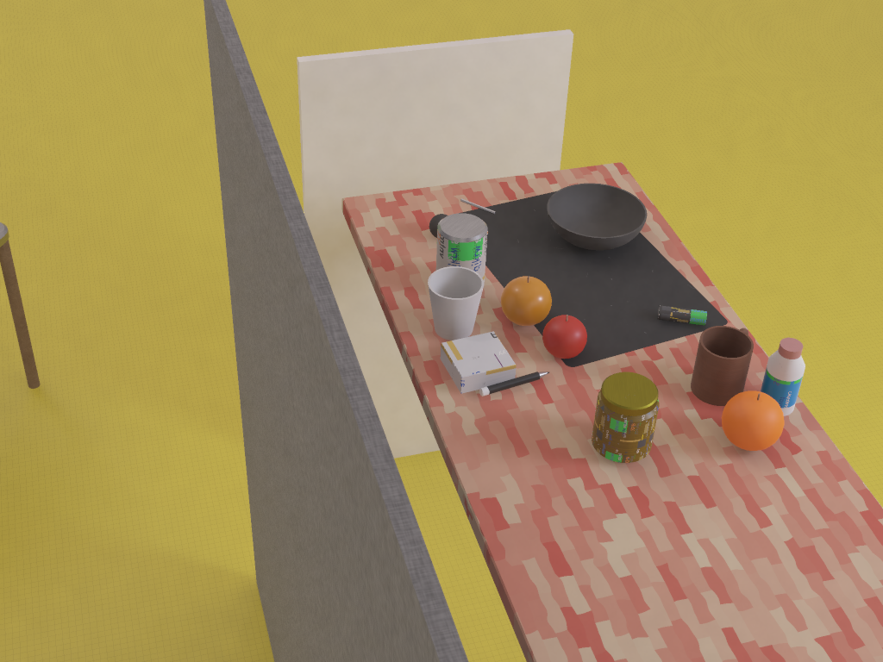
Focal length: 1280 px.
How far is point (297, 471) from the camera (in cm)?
160.6
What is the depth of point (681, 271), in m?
1.99
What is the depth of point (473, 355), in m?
1.77
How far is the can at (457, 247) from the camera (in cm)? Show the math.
Actual size ≈ 7.1 cm
Endpoints: (438, 246), (486, 249)
Size in the image = √((486 − 438)² + (249 − 246)²) = 48 px
Depth = focal length × actual size / size in the image = 1280 × 7.1 / 48 = 189.3 cm
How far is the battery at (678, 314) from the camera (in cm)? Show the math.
Actual size ≈ 7.1 cm
Endpoints: (658, 312), (706, 318)
Size in the image = √((706 − 658)² + (318 − 312)²) = 48 px
Depth = focal length × actual size / size in the image = 1280 × 7.1 / 48 = 189.3 cm
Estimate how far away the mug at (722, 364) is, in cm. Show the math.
Actual size ≈ 11.0 cm
Endpoints: (714, 404), (730, 326)
Size in the image = √((730 − 714)² + (404 − 326)²) = 80 px
Depth = focal length × actual size / size in the image = 1280 × 11.0 / 80 = 176.0 cm
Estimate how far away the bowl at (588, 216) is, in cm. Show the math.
Actual size ≈ 15.5 cm
Endpoints: (548, 216), (646, 216)
Size in the image = 646 − 548 = 98 px
Depth = focal length × actual size / size in the image = 1280 × 15.5 / 98 = 202.4 cm
